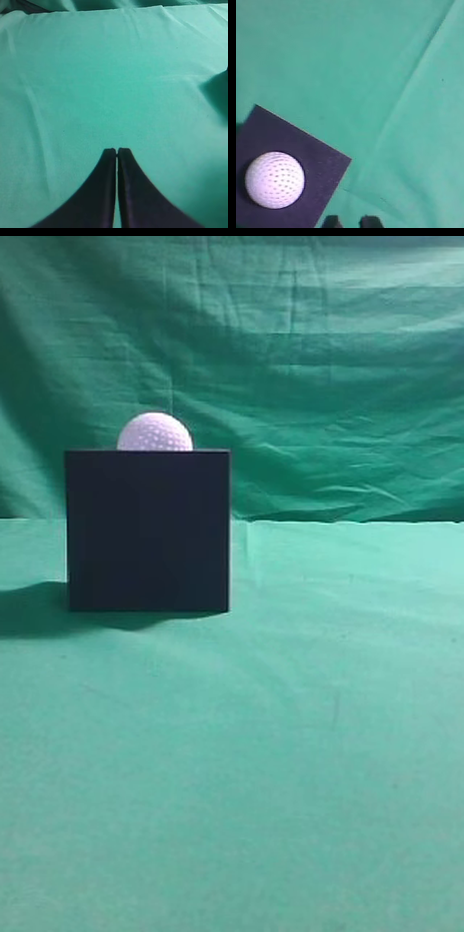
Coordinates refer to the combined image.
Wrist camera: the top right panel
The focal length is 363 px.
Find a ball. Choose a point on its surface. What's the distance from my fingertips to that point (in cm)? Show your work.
Where the fingertips would meet: at (348, 213), depth ≈ 12.1 cm
Ball: at (274, 180), depth ≈ 25.3 cm
Forward = object depth - fingertip depth = 25.3 - 12.1 = 13.2 cm
Right of the fingertips ≈ -5.3 cm
Down from the fingertips ≈ 0.5 cm
Total distance = sqrt(forward^2 + right^2 + down^2) = sqrt(13.2^2 + (-5.3)^2 + 0.5^2) = 14.2 cm
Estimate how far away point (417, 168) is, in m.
0.357
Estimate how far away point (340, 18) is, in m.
0.371
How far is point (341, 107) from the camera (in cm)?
35.9
